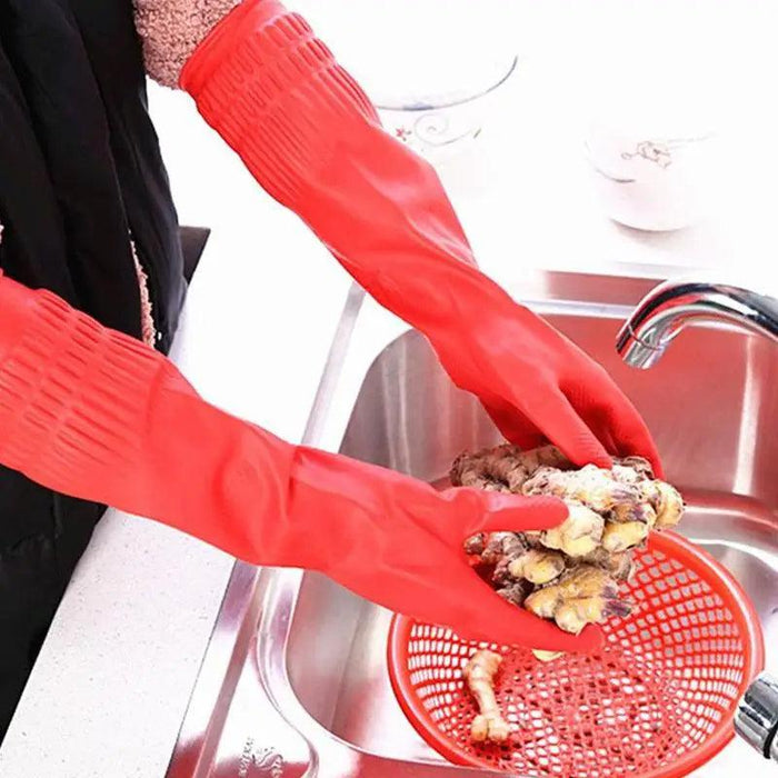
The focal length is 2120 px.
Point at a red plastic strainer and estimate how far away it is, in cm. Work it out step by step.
Pixel: (606, 689)
Edge pixels: (409, 719), (762, 646)
Span in pixels = sqrt((762 - 409)^2 + (719 - 646)^2) = 360 px
Physical span ≈ 25.2 cm
Depth = focal length * physical span / span in pixels = 2120 * 25.2 / 360 = 148.4 cm
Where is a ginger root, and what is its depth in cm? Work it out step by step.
Pixel: (576, 544)
Edge pixels: (451, 481), (676, 524)
Span in pixels = sqrt((676 - 451)^2 + (524 - 481)^2) = 229 px
Physical span ≈ 14.2 cm
Depth = focal length * physical span / span in pixels = 2120 * 14.2 / 229 = 131.5 cm
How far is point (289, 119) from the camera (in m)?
1.40
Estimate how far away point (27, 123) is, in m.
1.34
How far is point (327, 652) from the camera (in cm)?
151.9
